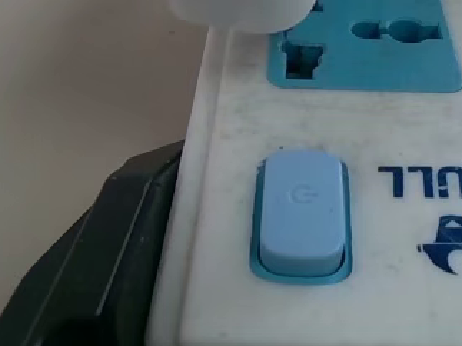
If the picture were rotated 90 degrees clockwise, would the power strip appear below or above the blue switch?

Below

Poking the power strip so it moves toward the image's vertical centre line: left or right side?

Right

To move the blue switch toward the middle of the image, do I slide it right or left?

Left

